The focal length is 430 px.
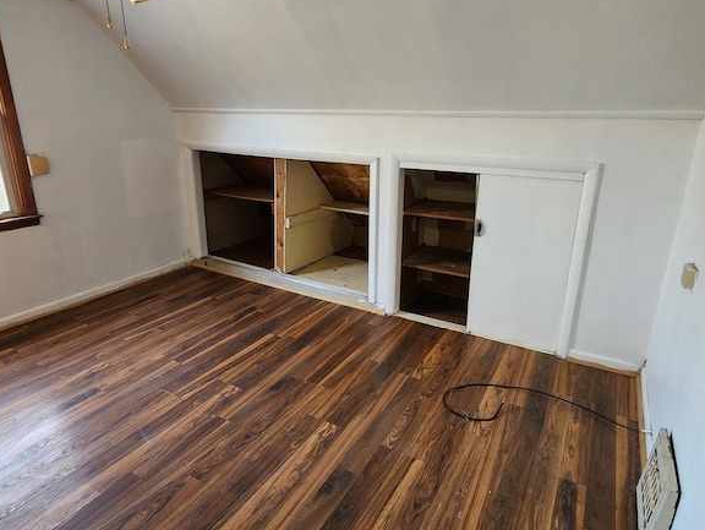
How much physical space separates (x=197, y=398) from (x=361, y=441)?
969 mm

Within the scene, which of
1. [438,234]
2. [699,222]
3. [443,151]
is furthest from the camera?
[438,234]

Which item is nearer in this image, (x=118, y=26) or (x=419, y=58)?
(x=419, y=58)

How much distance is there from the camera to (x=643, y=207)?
2385 mm

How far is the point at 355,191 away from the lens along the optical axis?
440 centimetres

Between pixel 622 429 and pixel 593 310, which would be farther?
pixel 593 310

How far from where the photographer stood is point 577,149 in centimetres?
246

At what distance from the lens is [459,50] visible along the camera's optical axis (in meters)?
2.29

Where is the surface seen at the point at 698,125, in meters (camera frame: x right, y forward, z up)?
(1.78, 2.16, 0.72)

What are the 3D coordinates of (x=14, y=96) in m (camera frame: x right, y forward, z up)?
(-2.34, 3.02, 1.17)

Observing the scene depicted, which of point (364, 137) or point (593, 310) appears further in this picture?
point (364, 137)

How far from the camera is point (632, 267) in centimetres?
249

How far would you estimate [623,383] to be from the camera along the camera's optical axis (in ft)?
8.41

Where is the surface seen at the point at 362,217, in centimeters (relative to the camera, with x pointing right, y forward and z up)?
(12, 484, 54)

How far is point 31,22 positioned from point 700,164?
423 cm

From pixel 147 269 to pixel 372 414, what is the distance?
288 centimetres

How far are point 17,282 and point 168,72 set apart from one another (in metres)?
1.99

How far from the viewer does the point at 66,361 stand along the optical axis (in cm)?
281

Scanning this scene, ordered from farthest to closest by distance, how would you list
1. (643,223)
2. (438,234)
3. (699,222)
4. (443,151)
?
1. (438,234)
2. (443,151)
3. (643,223)
4. (699,222)

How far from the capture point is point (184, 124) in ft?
13.6

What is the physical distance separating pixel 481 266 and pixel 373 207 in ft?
3.00

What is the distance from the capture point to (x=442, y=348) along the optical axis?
9.69 feet

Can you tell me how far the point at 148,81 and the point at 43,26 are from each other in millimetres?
841
